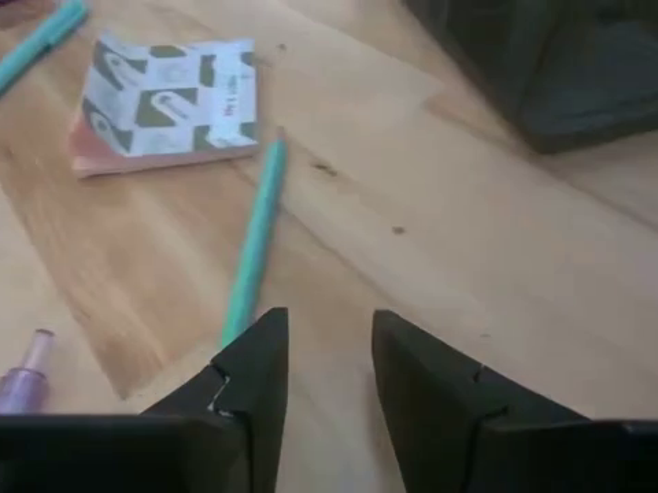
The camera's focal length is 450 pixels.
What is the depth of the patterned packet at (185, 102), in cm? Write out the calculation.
Physical size ≈ 7.3 cm
Edges: (82, 105), (257, 101)
Size in pixels = sqrt((257 - 82)^2 + (105 - 101)^2) = 175 px
Depth = focal length * physical size / size in pixels = 450 * 7.3 / 175 = 18.8 cm
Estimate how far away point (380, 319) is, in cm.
9.7
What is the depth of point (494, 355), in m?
0.12
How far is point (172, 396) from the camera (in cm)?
6.4
